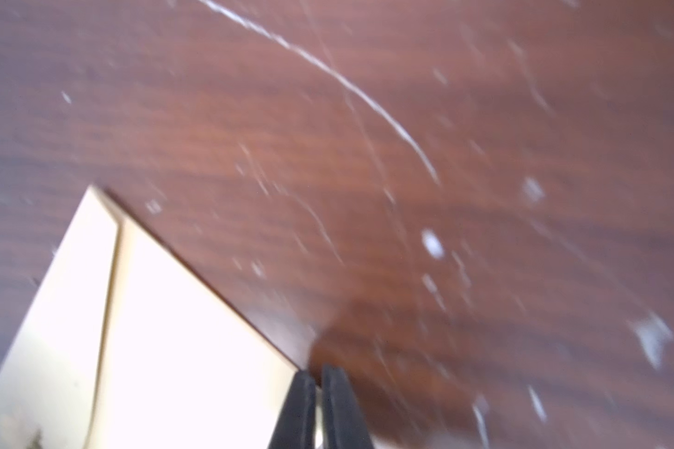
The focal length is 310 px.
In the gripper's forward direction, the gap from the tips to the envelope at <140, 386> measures 1.2 cm.
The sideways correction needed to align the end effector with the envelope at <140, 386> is 5.9 cm left.
